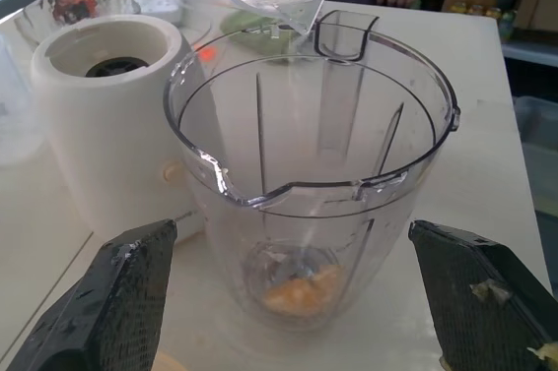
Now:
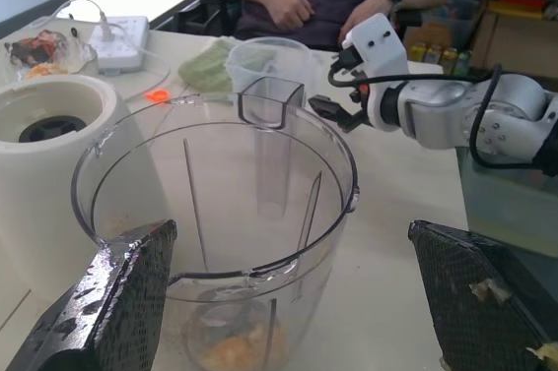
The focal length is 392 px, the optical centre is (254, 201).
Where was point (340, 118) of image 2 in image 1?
hidden
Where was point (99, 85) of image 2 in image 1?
[162, 24]
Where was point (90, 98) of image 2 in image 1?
[153, 38]
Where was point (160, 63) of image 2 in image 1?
[201, 18]
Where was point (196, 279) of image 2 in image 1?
[307, 187]
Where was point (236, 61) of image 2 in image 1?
[280, 12]
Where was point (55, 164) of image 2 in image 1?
[127, 99]
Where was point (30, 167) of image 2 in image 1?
[102, 102]
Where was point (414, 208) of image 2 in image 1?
[469, 162]
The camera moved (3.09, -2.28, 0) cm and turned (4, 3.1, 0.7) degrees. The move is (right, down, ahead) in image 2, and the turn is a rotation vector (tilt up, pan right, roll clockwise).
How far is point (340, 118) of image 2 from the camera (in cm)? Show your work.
In image 1: hidden, so can't triangulate
Depth ≈ 45.0 cm
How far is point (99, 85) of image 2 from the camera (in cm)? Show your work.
In image 1: (162, 24)
Lens distortion: small
Without the rotation = (162, 24) rotated by (-4, -3.1, -0.7) degrees = (140, 55)
Shift in x = 140 - 99 = 41 px
Pixels from centre = 140 - 254 = -114 px
Depth = (focal length × move right - pixels from centre × move ahead) / shift = (392 × 3.09 - (-114) × 0) / 41 = (1211.28 - 0) / 41 = 1211.28 / 41 = 29.5 cm
